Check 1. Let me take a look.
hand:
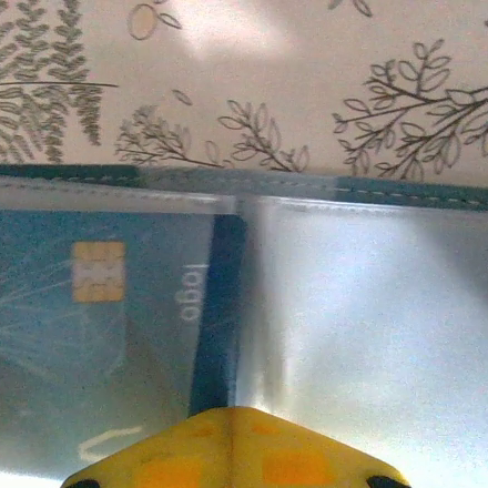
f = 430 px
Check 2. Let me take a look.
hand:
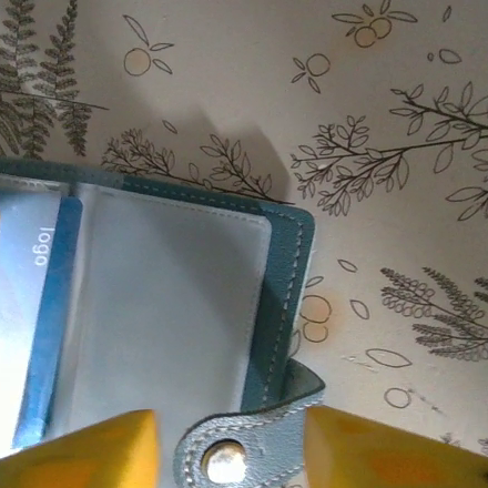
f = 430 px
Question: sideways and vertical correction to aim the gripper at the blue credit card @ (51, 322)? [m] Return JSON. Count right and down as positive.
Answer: {"right_m": -0.053, "down_m": -0.002}

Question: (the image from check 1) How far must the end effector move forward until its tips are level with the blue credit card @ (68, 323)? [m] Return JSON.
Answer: {"estimate_m": 0.010}

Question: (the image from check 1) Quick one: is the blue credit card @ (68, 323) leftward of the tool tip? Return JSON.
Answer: {"estimate": true}

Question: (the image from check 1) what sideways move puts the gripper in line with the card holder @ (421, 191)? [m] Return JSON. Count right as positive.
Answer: {"right_m": 0.032}

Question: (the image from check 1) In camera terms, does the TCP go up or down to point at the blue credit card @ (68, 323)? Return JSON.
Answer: {"estimate": "up"}

